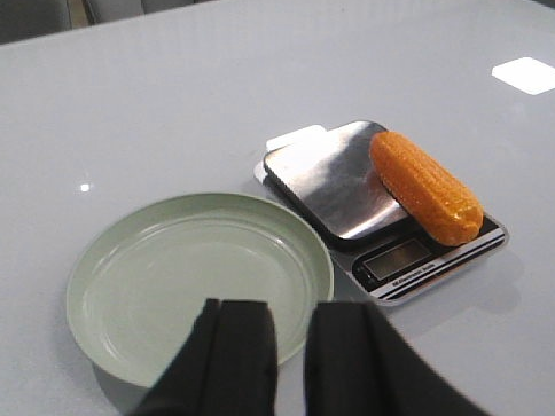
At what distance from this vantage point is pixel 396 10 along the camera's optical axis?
0.891m

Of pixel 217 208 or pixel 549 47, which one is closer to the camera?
pixel 217 208

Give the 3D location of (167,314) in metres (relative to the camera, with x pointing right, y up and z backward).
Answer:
(-0.081, -0.079, -0.422)

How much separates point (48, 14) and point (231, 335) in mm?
1016

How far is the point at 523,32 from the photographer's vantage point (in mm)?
830

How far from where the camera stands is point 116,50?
783 mm

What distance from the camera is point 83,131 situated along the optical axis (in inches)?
24.91

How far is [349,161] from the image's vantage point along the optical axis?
521 millimetres

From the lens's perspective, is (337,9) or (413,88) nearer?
(413,88)

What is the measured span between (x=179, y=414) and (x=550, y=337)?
40.9 cm

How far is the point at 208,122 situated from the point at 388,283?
31.4 cm

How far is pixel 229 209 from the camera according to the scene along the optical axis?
0.500 metres

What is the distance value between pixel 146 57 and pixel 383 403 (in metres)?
0.750

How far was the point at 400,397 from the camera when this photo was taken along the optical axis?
0.077 metres

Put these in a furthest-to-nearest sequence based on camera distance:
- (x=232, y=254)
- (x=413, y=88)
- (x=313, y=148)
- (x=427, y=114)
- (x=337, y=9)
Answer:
(x=337, y=9) → (x=413, y=88) → (x=427, y=114) → (x=313, y=148) → (x=232, y=254)

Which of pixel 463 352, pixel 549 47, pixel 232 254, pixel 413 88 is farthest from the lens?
pixel 549 47

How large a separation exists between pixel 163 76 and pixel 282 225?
344 millimetres

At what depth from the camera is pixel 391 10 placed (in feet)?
2.924

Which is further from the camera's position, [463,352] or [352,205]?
[352,205]

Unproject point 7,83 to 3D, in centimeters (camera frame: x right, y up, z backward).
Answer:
(-33.5, 15.5, -71.4)

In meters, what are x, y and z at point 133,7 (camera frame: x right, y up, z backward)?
(-0.277, 0.386, -1.098)

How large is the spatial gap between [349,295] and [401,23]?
55.7 centimetres

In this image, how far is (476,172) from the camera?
0.571m
